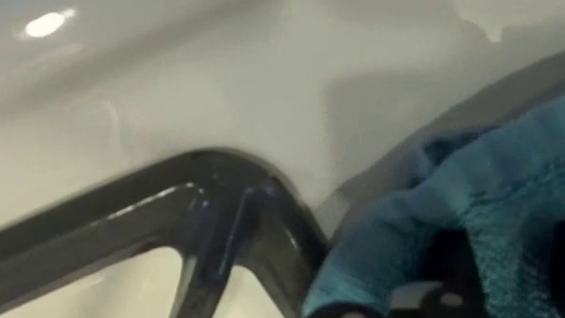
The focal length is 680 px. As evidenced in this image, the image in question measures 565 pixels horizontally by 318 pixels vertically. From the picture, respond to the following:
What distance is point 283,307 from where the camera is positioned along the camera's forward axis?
0.588 ft

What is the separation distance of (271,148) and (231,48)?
0.025m

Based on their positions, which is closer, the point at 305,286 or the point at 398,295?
the point at 398,295

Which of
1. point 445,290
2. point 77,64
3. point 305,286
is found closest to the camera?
point 445,290

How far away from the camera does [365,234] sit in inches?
5.97

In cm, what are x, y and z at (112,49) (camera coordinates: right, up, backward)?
(-3.4, 2.2, -14.8)

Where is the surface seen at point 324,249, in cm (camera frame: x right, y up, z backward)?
(1.1, -2.3, -17.3)

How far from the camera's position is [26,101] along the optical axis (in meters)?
0.154

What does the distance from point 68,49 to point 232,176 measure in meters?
0.042

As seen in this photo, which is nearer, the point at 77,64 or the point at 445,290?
the point at 445,290

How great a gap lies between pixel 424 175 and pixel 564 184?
0.101 ft

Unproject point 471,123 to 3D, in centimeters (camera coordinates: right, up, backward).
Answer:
(4.4, 0.8, -15.6)

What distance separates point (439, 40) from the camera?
5.78 inches

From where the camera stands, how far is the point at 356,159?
161 millimetres

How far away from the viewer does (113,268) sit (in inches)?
8.13

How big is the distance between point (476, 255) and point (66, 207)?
0.094 metres

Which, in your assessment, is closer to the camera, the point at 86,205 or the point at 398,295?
the point at 398,295

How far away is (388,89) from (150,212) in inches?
2.39

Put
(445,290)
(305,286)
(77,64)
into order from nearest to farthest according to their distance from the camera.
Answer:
1. (445,290)
2. (77,64)
3. (305,286)

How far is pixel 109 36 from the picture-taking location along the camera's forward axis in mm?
147

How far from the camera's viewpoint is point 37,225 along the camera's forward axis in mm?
168

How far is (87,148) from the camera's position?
16.0 centimetres
